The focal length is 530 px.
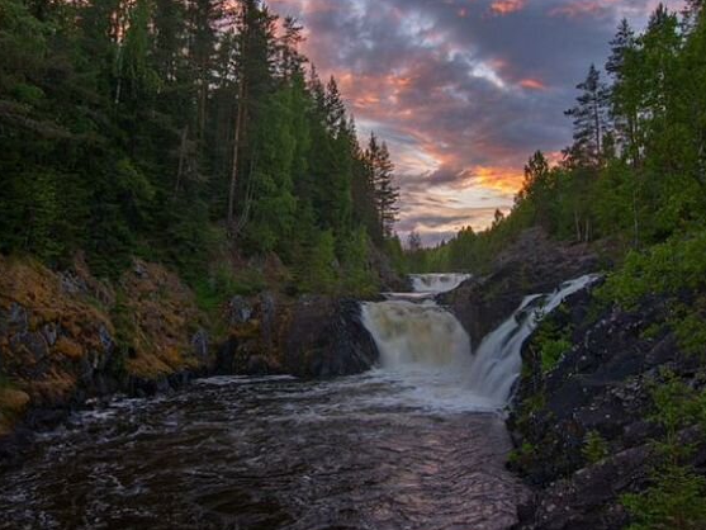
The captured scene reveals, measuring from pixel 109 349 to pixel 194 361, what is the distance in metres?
5.46

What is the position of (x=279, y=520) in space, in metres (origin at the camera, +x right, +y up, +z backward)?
(-1.49, -5.12, -10.98)

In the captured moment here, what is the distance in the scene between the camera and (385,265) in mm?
70684

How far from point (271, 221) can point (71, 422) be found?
81.7 ft

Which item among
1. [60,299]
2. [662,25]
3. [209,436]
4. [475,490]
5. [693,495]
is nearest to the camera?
[693,495]

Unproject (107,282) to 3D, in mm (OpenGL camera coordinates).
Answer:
(-11239, -758, -24311)

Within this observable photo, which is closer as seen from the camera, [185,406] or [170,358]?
[185,406]

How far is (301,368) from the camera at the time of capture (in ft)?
94.7

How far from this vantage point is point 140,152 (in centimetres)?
3002

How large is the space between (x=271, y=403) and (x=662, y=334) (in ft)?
47.1

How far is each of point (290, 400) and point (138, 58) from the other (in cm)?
2063

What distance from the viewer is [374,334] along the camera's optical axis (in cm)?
3215

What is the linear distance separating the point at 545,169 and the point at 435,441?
67903 millimetres

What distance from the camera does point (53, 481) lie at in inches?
494

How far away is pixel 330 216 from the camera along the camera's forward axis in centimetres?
5570

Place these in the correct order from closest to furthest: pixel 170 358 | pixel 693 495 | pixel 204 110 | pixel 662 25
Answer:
pixel 693 495, pixel 662 25, pixel 170 358, pixel 204 110

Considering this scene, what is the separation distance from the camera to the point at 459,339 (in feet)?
103

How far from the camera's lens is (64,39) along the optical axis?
24040 mm

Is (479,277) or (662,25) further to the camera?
(479,277)

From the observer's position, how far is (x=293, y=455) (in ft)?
49.1

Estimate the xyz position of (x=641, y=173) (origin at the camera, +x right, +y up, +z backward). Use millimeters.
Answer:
(5325, 1703, -9781)

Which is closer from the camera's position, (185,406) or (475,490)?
(475,490)

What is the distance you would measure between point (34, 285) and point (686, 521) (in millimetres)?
20261
